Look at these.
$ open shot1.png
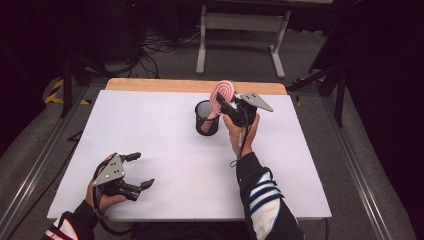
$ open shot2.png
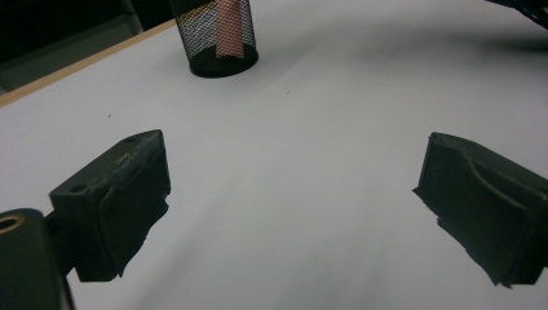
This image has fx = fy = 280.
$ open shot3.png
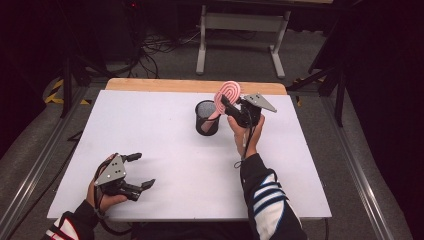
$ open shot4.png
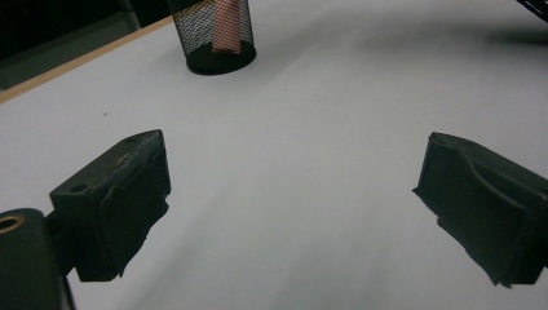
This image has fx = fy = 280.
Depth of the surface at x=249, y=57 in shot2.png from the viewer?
32.4 centimeters
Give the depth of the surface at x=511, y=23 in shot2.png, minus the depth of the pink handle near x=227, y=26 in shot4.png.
5.2 centimeters
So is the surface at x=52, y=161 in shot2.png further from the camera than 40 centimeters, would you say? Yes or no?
no
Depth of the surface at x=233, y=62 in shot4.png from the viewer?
31.1 centimeters
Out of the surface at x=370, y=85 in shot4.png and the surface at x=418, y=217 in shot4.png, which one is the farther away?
the surface at x=370, y=85 in shot4.png
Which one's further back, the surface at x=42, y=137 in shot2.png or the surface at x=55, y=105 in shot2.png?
the surface at x=55, y=105 in shot2.png
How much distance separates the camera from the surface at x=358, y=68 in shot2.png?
29.7 centimeters
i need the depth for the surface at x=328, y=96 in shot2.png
26.3 centimeters
